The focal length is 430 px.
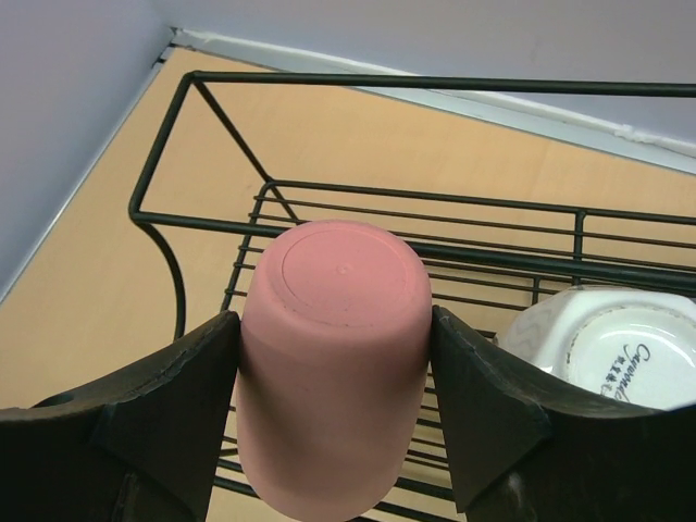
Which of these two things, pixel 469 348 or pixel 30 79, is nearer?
pixel 469 348

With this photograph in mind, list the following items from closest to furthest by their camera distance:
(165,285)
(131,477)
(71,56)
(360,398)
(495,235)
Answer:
(131,477) → (360,398) → (495,235) → (165,285) → (71,56)

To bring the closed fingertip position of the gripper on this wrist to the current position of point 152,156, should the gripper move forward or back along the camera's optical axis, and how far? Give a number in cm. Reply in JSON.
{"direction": "forward", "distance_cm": 4.8}

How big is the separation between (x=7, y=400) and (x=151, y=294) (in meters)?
0.19

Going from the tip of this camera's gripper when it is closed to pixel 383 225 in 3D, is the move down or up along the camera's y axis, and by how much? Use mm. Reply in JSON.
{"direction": "up", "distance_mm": 58}

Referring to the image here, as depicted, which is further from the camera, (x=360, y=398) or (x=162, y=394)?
(x=360, y=398)

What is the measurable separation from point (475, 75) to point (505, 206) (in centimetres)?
15.7

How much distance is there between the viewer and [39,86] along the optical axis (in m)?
0.51

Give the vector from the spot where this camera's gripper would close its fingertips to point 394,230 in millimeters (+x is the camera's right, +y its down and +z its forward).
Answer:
(49, -53, 280)

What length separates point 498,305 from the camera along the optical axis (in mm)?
380

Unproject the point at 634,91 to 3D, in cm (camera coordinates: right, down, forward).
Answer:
(11.1, -6.7, 16.5)

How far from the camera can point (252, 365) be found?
132mm

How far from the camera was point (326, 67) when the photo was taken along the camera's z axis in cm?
52.7

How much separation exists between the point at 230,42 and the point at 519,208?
0.44 metres

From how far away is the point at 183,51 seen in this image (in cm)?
58.8

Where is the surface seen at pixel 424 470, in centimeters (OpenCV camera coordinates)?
(6.1, 16.9, 34.9)

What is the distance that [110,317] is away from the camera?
461 millimetres

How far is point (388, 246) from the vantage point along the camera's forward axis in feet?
0.46

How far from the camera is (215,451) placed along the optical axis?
116mm

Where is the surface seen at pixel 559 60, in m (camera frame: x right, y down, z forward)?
(0.199, -0.193, 0.403)

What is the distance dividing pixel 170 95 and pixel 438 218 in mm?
399

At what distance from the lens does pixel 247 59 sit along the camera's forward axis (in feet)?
1.83

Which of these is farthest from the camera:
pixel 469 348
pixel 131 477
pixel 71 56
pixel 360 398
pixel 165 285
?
pixel 71 56

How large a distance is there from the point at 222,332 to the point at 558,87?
0.16 metres

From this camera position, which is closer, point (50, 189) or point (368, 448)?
point (368, 448)

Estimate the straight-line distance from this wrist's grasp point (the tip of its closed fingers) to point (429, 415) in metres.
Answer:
0.25

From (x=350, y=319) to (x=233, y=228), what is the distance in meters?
0.08
